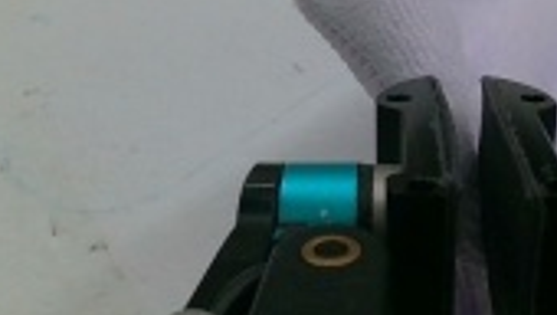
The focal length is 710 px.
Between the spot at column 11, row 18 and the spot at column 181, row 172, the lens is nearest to the spot at column 181, row 172.
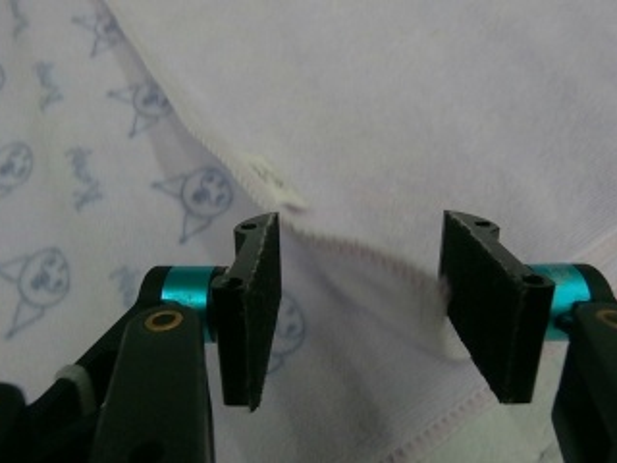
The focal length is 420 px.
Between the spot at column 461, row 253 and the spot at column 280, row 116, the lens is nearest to the spot at column 461, row 253.
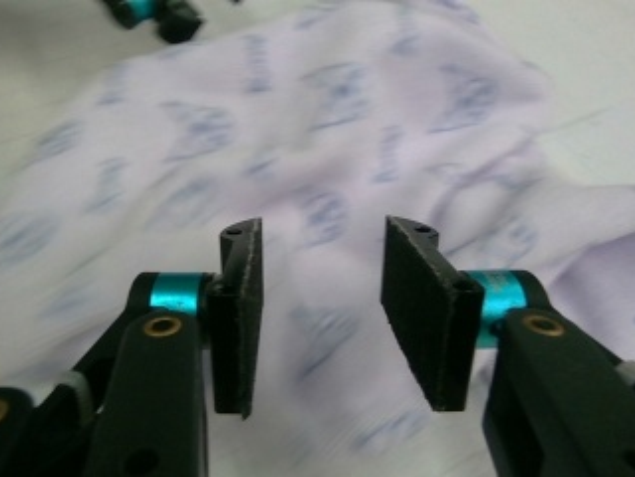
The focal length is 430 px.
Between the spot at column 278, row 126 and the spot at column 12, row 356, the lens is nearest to the spot at column 12, row 356.
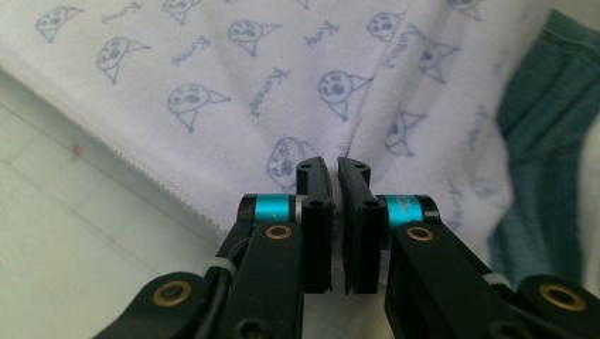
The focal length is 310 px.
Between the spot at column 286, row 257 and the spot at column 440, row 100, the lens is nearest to the spot at column 286, row 257.
